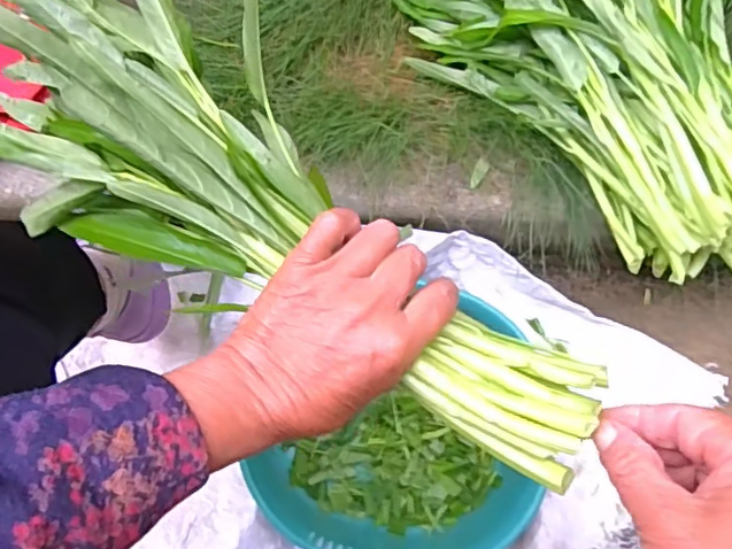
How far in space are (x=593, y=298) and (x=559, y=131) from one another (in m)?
0.238

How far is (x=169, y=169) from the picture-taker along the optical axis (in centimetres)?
31.3

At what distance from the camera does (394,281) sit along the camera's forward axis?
324 millimetres

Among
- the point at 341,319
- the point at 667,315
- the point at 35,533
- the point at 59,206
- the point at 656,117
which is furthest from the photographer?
the point at 667,315

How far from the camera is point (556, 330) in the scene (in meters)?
0.776

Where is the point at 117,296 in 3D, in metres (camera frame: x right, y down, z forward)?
(-0.236, 0.021, 0.606)

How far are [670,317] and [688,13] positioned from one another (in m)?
0.347

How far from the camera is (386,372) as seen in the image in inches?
12.40

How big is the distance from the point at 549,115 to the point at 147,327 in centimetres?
48.0

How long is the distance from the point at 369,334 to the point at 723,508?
15.2cm

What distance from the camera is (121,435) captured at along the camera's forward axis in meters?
0.267

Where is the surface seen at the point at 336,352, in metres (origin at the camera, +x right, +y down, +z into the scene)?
(-0.015, 0.036, 0.309)

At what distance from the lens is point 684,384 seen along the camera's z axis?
73.8 centimetres

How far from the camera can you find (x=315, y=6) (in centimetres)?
75.9

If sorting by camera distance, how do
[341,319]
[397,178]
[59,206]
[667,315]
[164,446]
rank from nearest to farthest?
1. [164,446]
2. [341,319]
3. [59,206]
4. [397,178]
5. [667,315]

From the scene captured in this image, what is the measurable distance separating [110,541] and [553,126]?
1.886ft

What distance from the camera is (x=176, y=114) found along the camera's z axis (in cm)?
32.0

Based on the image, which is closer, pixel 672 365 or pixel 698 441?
pixel 698 441

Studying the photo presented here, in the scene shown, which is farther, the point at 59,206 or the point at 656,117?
the point at 656,117

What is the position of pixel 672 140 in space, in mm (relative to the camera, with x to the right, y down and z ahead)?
(277, -122, 607)

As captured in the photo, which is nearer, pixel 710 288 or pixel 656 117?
pixel 656 117

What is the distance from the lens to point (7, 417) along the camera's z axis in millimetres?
267

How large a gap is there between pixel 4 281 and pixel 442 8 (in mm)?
598
